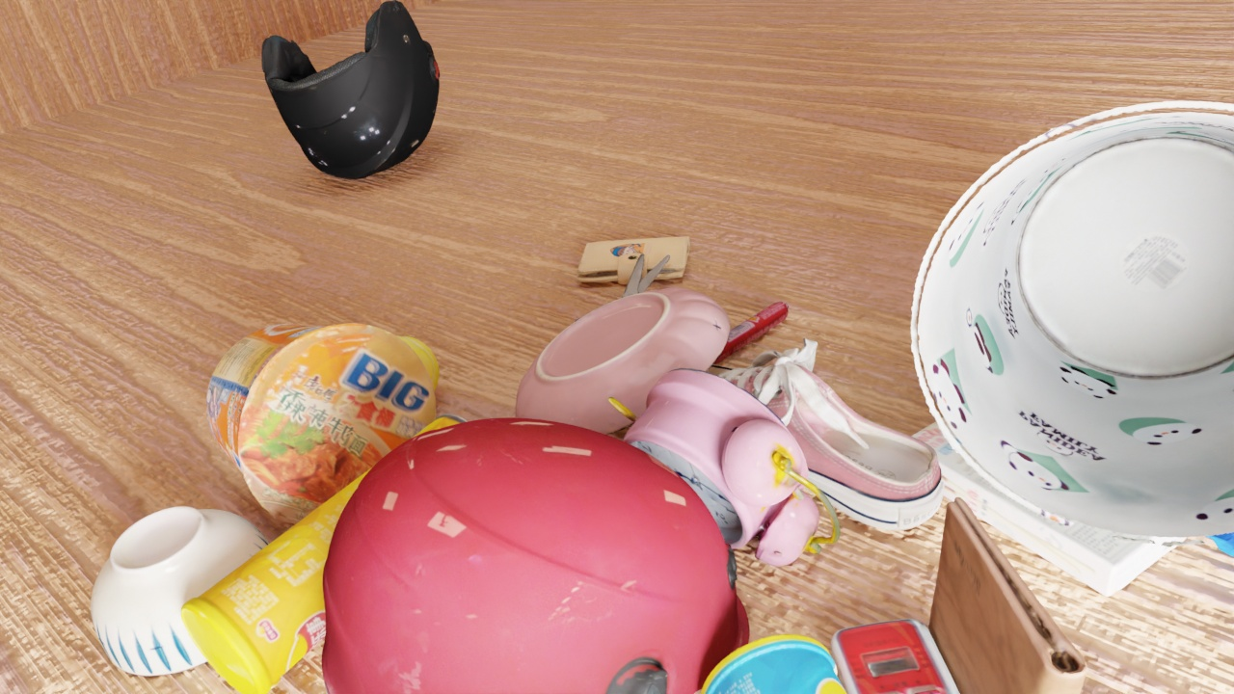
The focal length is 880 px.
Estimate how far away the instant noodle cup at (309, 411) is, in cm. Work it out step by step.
Edges: (242, 477), (428, 345)
Physical span: about 17.2 cm
Apparent span = sqrt((428 - 242)^2 + (477 - 345)^2) = 228 px
Depth = focal length * physical span / apparent span = 880 * 17.2 / 228 = 66.4 cm
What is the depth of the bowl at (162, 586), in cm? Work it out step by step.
Edges: (216, 509), (129, 674)
Physical span: about 12.3 cm
Apparent span = sqrt((216 - 129)^2 + (674 - 509)^2) = 187 px
Depth = focal length * physical span / apparent span = 880 * 12.3 / 187 = 57.9 cm
